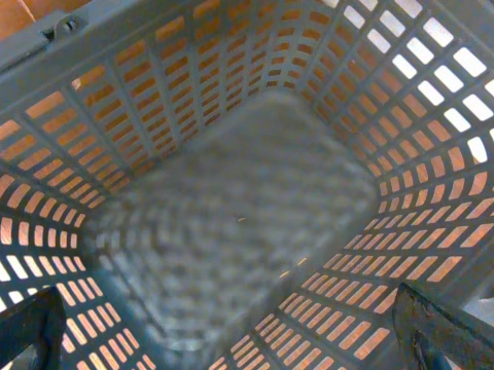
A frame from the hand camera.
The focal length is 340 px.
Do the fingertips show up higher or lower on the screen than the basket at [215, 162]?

Lower

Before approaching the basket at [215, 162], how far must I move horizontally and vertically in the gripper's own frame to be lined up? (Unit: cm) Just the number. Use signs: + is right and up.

-2.2, -9.9

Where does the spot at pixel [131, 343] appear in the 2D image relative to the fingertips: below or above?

Below

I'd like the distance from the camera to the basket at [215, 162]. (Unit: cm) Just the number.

45.2

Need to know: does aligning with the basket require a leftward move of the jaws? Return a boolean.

True

